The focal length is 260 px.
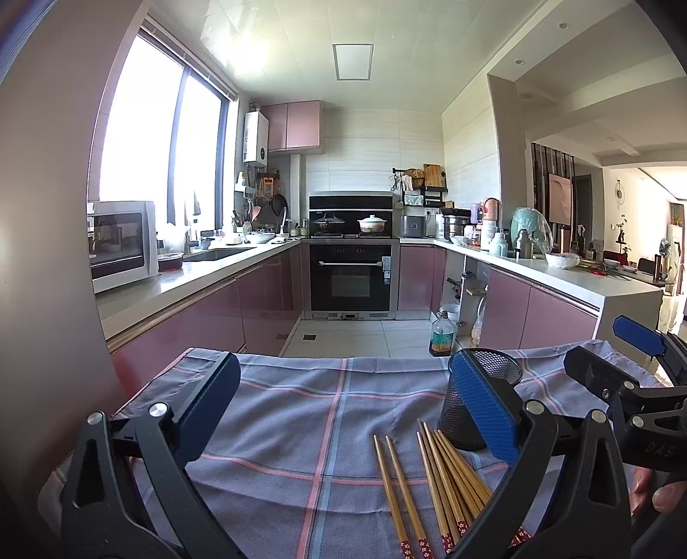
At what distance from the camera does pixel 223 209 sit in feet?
7.048

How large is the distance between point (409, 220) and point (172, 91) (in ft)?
7.499

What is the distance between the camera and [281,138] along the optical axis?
245.1cm

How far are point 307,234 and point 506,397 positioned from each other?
8.984 feet

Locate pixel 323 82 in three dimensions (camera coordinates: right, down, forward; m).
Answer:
(-0.209, -1.813, 1.957)

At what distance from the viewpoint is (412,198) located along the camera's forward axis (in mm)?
2731

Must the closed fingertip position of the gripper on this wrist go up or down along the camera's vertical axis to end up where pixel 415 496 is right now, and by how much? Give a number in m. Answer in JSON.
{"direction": "down", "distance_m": 0.172}

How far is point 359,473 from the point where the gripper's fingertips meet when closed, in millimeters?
184

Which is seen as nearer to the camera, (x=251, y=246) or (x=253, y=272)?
(x=253, y=272)

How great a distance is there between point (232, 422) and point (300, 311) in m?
2.190

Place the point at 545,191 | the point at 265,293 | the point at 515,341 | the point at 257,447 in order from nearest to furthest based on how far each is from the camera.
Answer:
the point at 257,447, the point at 515,341, the point at 265,293, the point at 545,191

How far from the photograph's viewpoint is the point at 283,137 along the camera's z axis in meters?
2.447

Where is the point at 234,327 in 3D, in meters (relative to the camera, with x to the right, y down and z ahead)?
(-0.459, 0.201, 1.009)

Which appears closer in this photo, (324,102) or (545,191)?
(324,102)

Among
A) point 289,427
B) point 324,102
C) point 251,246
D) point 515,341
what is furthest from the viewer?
point 324,102

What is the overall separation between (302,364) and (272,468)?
0.213m

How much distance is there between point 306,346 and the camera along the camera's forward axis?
6.643 ft

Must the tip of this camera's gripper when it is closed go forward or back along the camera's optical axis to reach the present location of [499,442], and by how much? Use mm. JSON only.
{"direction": "back", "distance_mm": 69}

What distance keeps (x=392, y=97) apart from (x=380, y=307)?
2.172 meters

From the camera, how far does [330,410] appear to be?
0.314 meters

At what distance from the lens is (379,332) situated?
2263mm

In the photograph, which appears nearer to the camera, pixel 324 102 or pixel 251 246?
pixel 251 246

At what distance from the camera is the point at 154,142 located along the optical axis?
1.134 m

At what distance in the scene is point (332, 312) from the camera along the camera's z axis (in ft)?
8.343

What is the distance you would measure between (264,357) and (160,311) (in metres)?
0.350

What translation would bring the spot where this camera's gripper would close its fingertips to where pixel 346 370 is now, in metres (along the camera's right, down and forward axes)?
(0.001, 0.112, 0.276)

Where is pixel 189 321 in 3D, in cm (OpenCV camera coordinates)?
(-45.8, 12.8, 66.8)
